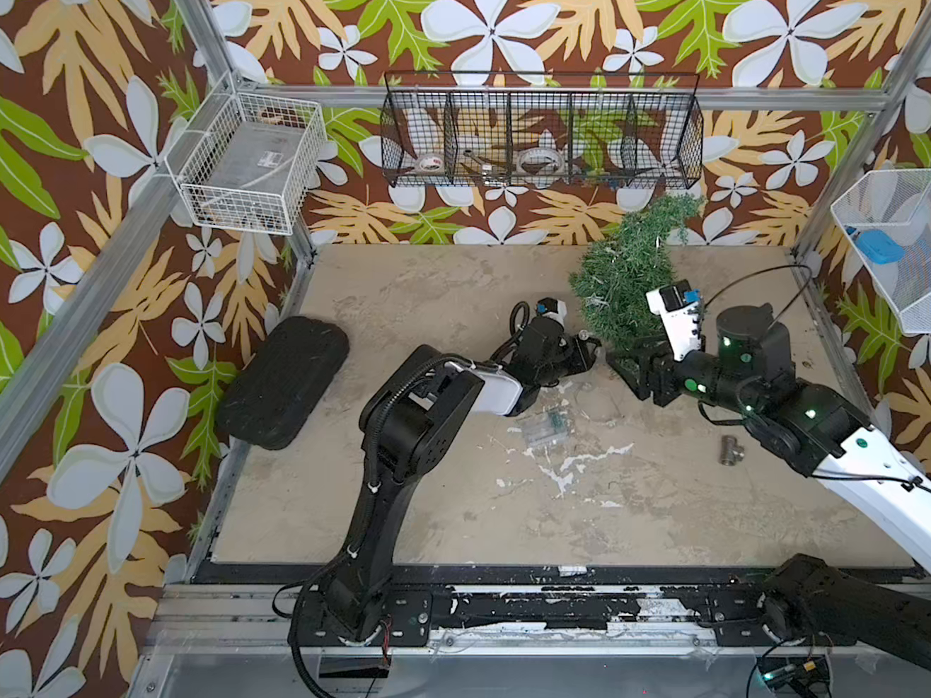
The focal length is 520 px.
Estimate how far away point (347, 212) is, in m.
1.187
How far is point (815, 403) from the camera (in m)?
0.524
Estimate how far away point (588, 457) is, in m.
0.917
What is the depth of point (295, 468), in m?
0.919
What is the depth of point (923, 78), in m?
0.904
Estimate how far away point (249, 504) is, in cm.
87.3
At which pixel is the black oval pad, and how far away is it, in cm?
(273, 394), 91.8 cm
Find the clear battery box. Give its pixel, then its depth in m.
(553, 427), 0.943 m
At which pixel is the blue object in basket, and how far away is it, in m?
(881, 249), 0.867 m
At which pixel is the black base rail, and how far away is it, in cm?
(333, 608), 65.4 cm
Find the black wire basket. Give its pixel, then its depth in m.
(450, 126), 0.981 m
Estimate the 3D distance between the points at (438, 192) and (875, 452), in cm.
93.5
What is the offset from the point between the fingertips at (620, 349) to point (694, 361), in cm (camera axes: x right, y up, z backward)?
7.0, -0.4, 10.0
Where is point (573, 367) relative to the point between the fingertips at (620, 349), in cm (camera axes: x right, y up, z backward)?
-4.8, -5.0, -20.1
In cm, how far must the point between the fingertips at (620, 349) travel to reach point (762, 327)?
22.3
